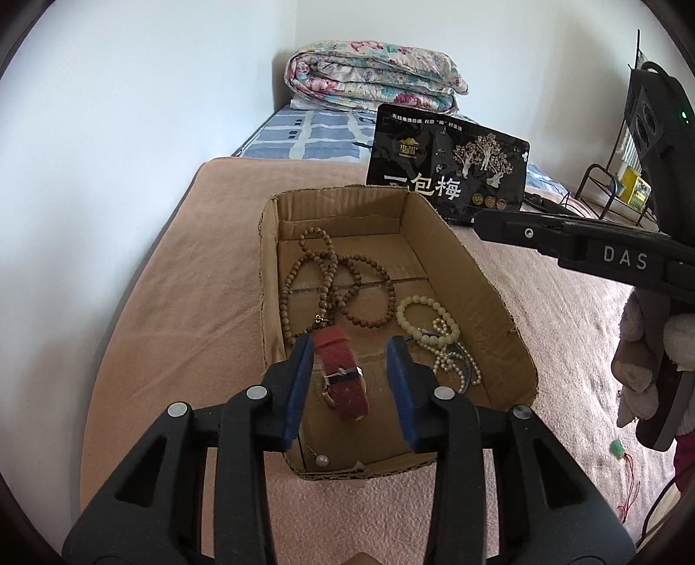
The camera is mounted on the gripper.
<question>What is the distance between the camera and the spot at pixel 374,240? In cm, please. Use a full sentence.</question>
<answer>The distance from the camera to the spot at pixel 374,240 is 31.6 cm.</answer>
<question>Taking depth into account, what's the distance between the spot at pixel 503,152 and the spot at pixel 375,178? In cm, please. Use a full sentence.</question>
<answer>The segment joining the spot at pixel 503,152 and the spot at pixel 375,178 has a length of 19.4 cm.</answer>
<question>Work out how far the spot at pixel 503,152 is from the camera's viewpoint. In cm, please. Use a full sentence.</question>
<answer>Measured from the camera, the spot at pixel 503,152 is 30.7 cm away.</answer>
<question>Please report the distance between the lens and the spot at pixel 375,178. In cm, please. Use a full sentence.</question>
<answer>The spot at pixel 375,178 has a depth from the camera of 33.1 cm.</answer>
